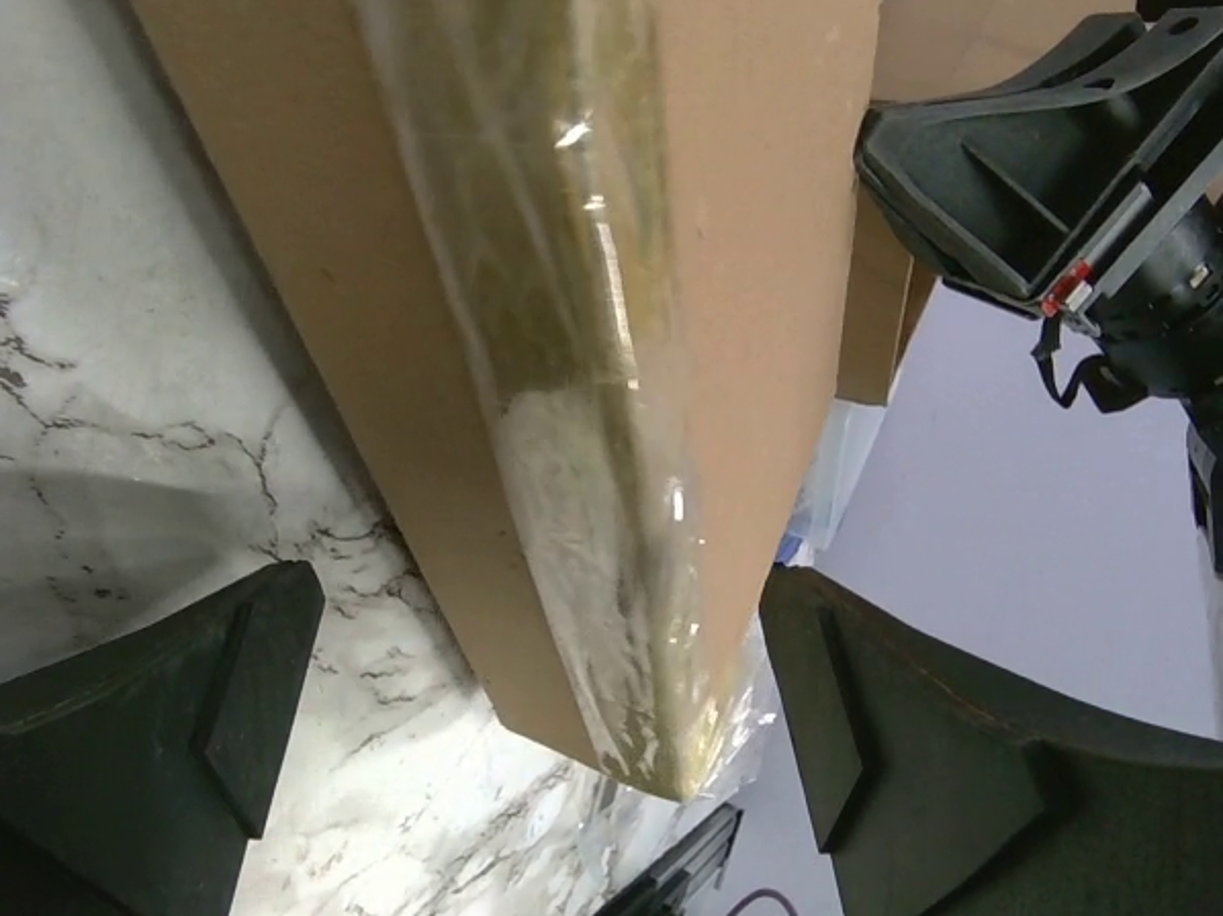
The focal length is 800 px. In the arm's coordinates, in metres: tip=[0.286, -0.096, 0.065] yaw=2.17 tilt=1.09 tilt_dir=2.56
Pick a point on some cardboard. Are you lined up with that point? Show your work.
Cardboard: pixel (952, 37)
Spot straight below the gripper: (320, 507)
Gap right in the image: about 0.425 m
Gap up in the image: about 0.083 m
Image right, in the arm's axes = (cos(yaw), sin(yaw)) = (cos(2.17), sin(2.17)) = (-0.564, 0.826)
Image up, in the arm's axes = (-sin(yaw), cos(yaw)) = (-0.826, -0.564)
Move = gap right * image right + gap up * image up = 0.425 * (-0.564, 0.826) + 0.083 * (-0.826, -0.564) = (-0.308, 0.304) m
Goal = tip + move = (0.286, -0.096) + (-0.308, 0.304) = (-0.022, 0.208) m
Length of the move = sqrt((-0.308)^2 + 0.304^2) = 0.433 m
Lined up (within 0.02 m)? 0.433 >= 0.02, so no
